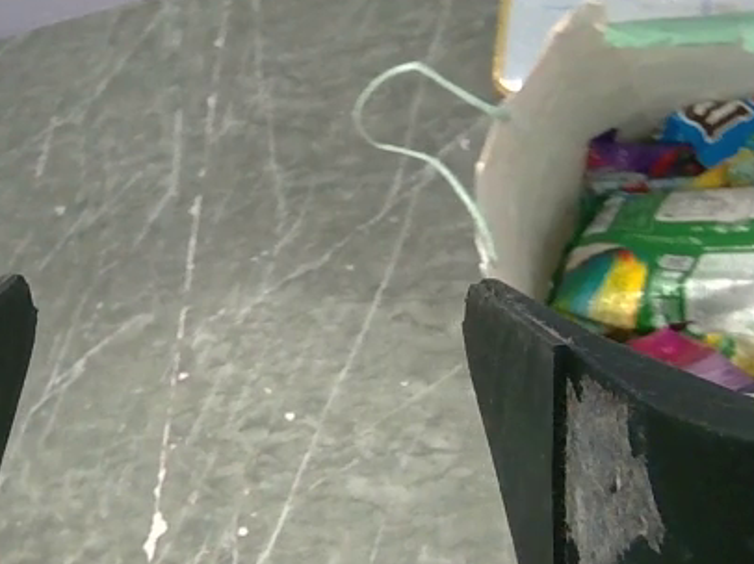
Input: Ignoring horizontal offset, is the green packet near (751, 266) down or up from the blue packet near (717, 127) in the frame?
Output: down
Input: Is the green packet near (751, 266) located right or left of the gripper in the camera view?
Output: right
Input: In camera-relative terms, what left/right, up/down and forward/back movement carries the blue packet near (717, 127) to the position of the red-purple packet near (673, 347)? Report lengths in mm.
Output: left by 77, down by 105, back by 94
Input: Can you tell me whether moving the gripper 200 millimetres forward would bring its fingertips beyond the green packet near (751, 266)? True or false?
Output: true
